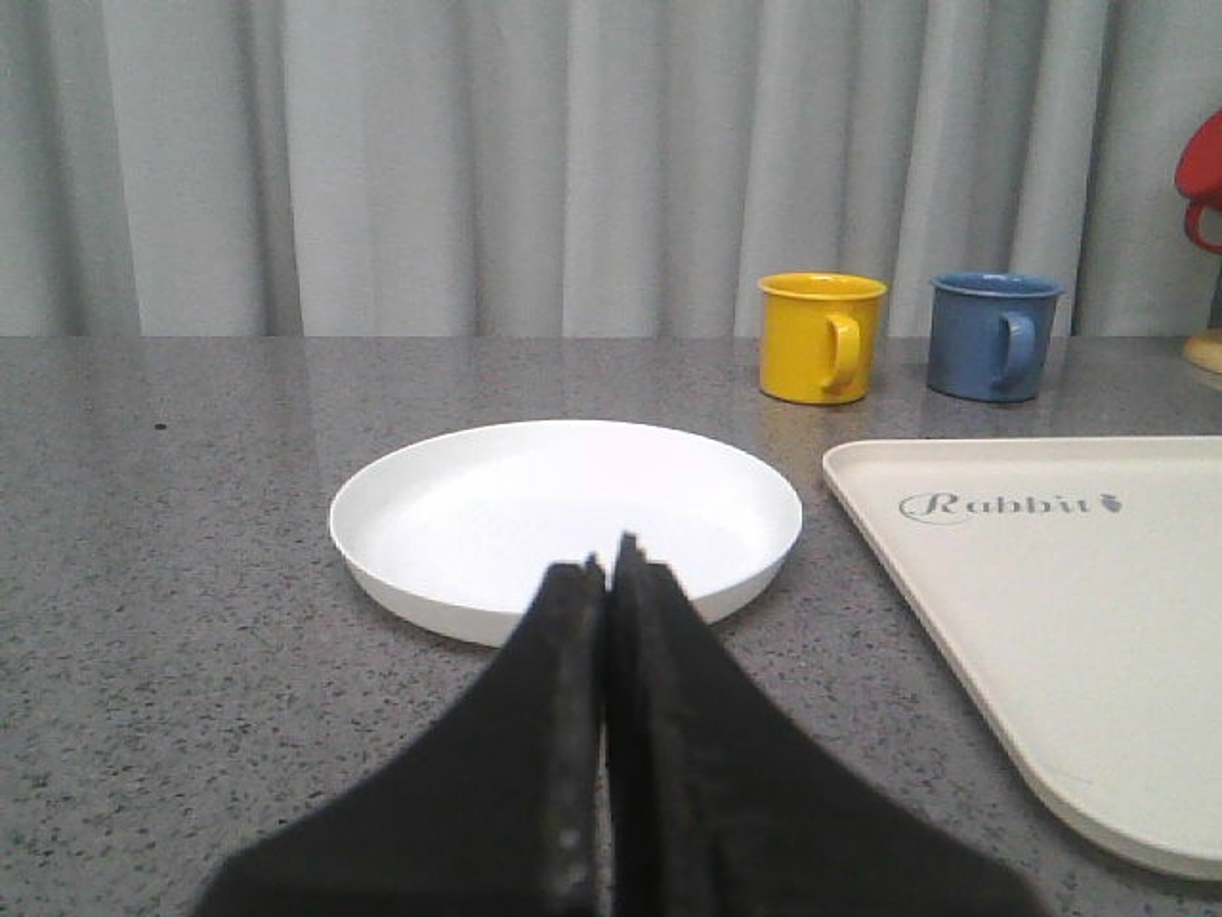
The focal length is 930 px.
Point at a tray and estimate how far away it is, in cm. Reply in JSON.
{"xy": [451, 526], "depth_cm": 40.3}
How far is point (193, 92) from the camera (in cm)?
66.8
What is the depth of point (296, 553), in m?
0.38
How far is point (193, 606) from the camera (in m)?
0.34
